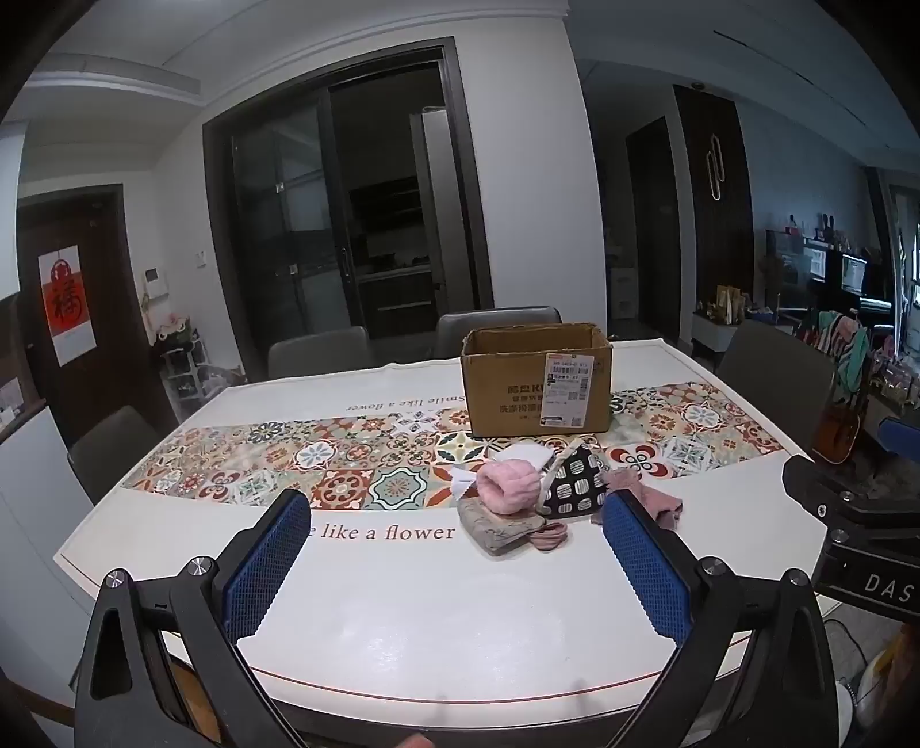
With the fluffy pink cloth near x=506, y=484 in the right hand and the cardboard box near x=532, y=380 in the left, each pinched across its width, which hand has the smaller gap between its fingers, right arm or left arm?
right arm
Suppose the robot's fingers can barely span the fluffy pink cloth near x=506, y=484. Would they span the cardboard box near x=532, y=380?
no
